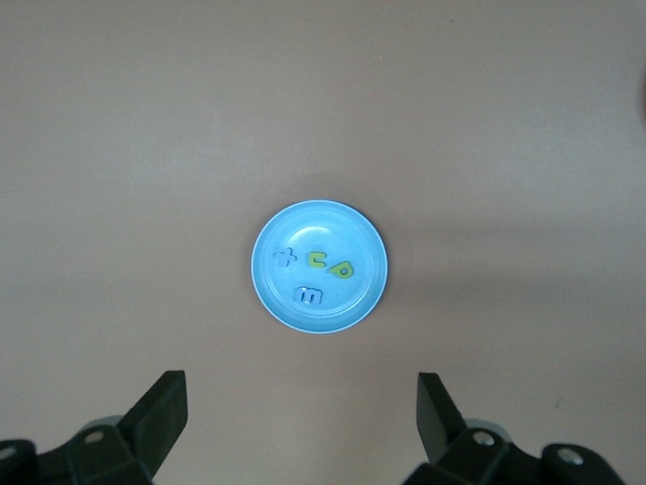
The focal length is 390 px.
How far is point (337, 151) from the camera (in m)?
0.574
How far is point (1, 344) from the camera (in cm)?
63.1
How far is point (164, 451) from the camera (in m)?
0.129
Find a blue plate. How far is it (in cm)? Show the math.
Position in the image: (319, 263)
Opposite edges: (251, 266), (387, 266)
Span in the image = 387 - 251 = 136 px
Physical span ≈ 19.9 cm
Depth = focal length · physical span / span in the image = 390 · 19.9 / 136 = 57.1 cm
